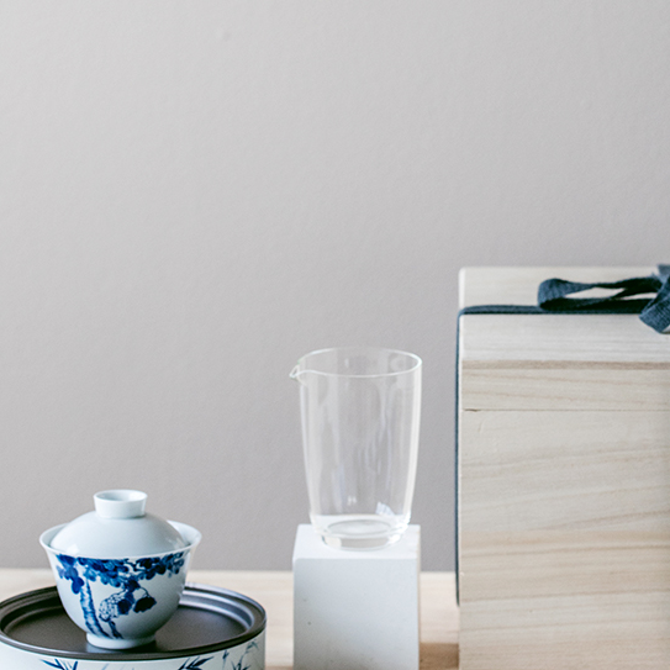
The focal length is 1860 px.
Find the real distance, not the image one, between the white pedestal block @ column 355, row 607 and point column 144, row 603. Give it in metres. Roughly is fine. About 0.14 m
What's the z-distance of the gaiwan lid @ column 117, row 529 from the camera in metres? Roughly is fine. About 1.12 m
At what distance from the camera does the white pedestal block @ column 355, row 607 appear in metres? Roughly is fine. About 1.19 m
Based on this photo, what's the distance between the ribbon knot @ column 627, row 299 and the gaiwan lid @ column 117, row 529 in metres? Roughly is fine. About 0.38 m
